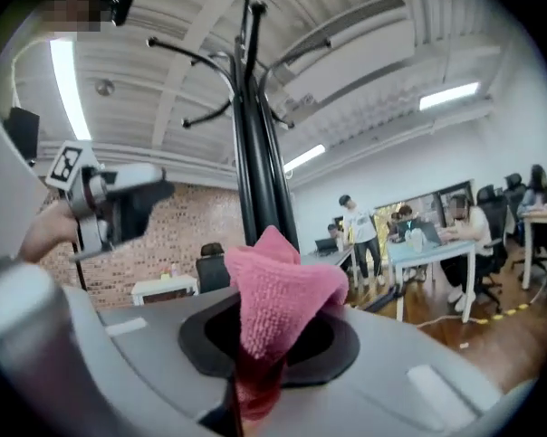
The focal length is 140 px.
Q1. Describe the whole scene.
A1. The photo shows an open office with a wooden floor, a brick wall and long ceiling lights. A black stand with curved hooks rises in front of the camera, with a pink cloth close to the lens. Several people are around tables with laptops on the right.

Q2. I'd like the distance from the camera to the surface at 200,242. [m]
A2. 2.2 m

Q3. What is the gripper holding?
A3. A pink cloth

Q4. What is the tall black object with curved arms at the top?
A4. It is a coat stand.

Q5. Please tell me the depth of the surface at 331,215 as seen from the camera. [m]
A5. 3.4 m

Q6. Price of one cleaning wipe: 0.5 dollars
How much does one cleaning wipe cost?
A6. One cleaning wipe costs 0.5 dollars.

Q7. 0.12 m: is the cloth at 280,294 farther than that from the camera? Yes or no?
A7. no

